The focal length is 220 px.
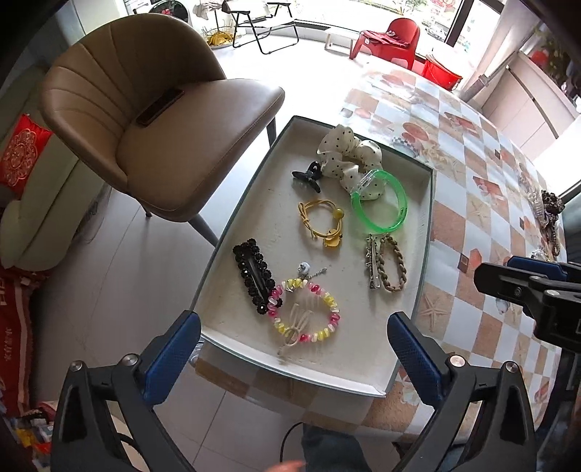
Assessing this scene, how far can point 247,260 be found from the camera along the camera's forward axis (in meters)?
0.239

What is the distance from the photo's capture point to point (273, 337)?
0.221 metres

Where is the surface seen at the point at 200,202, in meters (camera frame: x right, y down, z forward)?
(-0.196, -0.097, 0.441)

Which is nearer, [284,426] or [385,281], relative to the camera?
[385,281]

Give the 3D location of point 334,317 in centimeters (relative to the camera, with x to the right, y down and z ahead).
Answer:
(4.3, 7.2, 22.1)

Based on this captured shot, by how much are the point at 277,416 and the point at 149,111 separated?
3.736 ft

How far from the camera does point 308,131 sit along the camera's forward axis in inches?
11.18

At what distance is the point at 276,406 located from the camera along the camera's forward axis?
0.200 metres

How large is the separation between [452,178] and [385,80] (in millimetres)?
276

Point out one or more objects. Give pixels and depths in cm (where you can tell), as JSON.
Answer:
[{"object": "beaded bracelet", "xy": [304, 312]}, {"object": "tray", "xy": [415, 242], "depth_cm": 25.4}, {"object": "cream hair clip", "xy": [296, 329], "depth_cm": 21.8}]

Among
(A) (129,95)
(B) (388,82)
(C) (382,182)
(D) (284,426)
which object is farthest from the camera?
(D) (284,426)

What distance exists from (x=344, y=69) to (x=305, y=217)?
1.694m

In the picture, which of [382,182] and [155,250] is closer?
[382,182]

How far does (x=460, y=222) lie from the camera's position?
0.898 feet

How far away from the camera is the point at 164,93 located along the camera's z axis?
0.513 metres

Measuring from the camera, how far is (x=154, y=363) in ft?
0.210

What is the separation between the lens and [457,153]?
319mm

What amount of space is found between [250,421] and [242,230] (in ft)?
2.638
